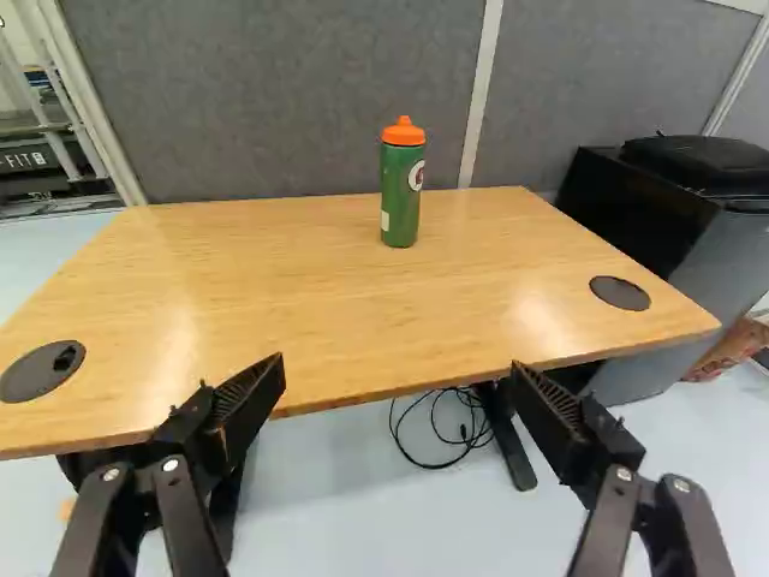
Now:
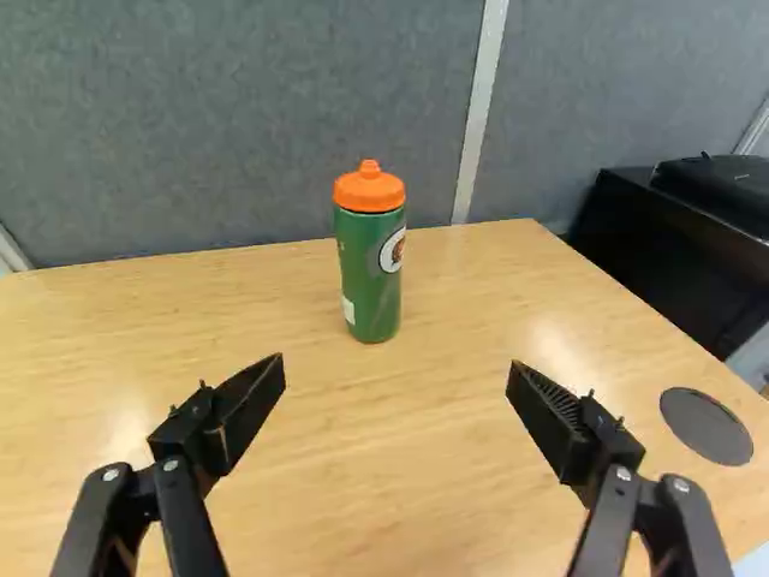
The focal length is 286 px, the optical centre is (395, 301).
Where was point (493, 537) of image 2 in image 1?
[471, 325]
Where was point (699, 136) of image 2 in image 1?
[666, 118]
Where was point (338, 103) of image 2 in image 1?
[376, 90]
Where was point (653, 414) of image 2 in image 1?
[584, 286]
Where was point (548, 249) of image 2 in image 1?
[532, 205]
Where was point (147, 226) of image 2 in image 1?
[233, 178]
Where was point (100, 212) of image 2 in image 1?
[203, 165]
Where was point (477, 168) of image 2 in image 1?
[478, 143]
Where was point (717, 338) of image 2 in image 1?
[660, 268]
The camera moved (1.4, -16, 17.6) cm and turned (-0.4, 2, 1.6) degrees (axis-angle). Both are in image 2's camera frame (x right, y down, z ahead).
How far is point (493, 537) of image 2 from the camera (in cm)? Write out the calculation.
Same point in image 1: (471, 325)
Lens distortion: small
Without the rotation = (471, 325) rotated by (0.4, -2, -1.6) degrees = (461, 321)
Disparity in y = 321 - 537 = -216 px
Pixels from centre = 321 - 301 = 20 px
Depth = (focal length * move down - pixels from centre * move ahead) / disparity = (286 * (-16) - 20 * 17.6) / (-216) = (-4576 - 352) / (-216) = -4928 / (-216) = 22.8 cm
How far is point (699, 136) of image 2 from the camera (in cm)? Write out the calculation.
Same point in image 1: (666, 118)
Lens distortion: too large to triangulate
Estimated depth ~ 68.3 cm
